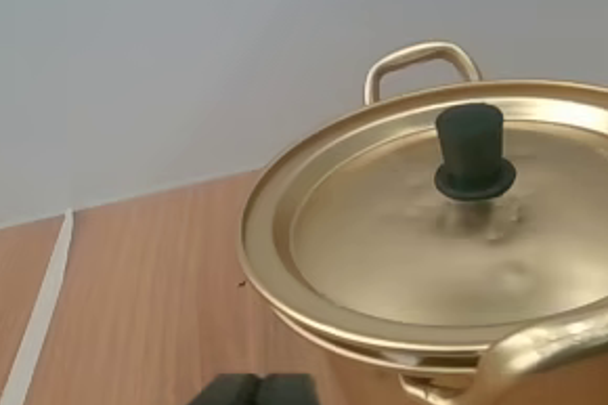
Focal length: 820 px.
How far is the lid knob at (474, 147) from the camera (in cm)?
27.1
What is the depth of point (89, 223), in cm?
48.5
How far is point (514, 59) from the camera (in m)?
0.49
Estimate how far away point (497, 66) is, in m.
0.49
